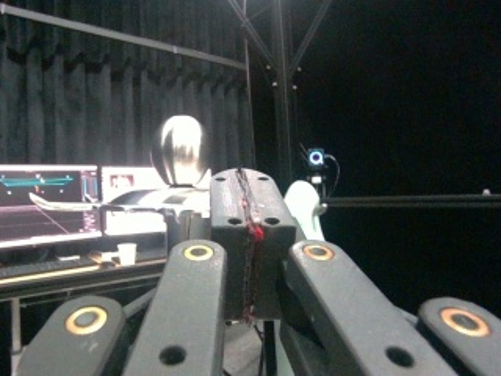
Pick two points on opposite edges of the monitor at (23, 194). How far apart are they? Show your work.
Actual size ≈ 35.0 cm
Endpoints: (21, 165), (27, 247)
Size in pixels = √((27 - 21)² + (247 - 165)²) = 82 px
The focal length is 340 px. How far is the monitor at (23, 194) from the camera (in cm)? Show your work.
Depth = focal length × actual size / size in pixels = 340 × 35.0 / 82 = 145.1 cm
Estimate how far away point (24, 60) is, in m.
1.928
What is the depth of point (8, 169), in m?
1.434
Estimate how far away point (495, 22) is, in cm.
101.8
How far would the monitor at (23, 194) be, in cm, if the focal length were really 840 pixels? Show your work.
Depth = focal length × actual size / size in pixels = 840 × 35.0 / 82 = 358.5 cm
